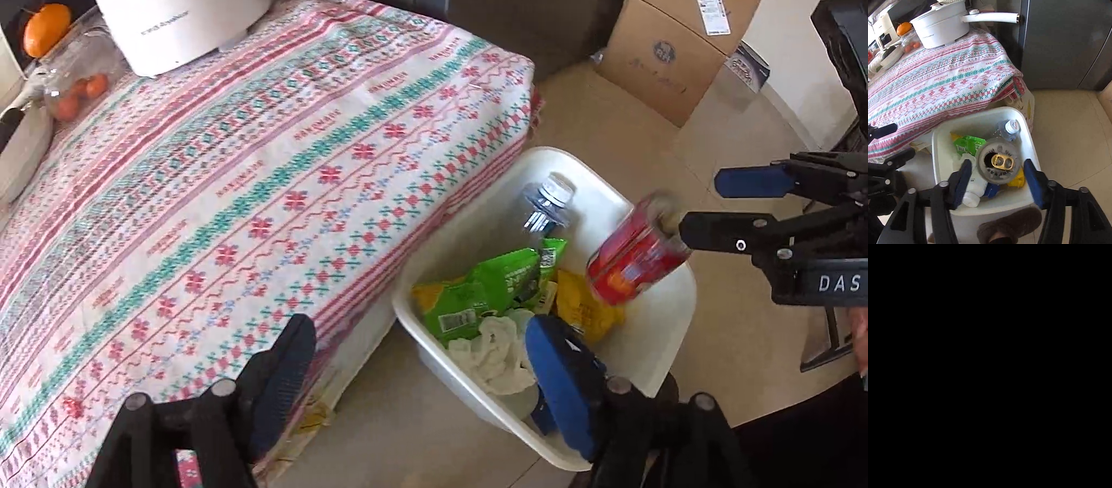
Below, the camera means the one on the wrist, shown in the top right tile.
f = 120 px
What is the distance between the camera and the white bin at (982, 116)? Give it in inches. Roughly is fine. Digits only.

11

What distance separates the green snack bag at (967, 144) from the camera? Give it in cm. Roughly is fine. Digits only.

29

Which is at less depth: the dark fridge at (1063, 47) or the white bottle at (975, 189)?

white bottle

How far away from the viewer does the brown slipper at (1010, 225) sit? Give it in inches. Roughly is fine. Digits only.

11

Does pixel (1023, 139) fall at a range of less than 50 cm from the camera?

yep

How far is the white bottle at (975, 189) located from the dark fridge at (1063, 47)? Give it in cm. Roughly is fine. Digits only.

55

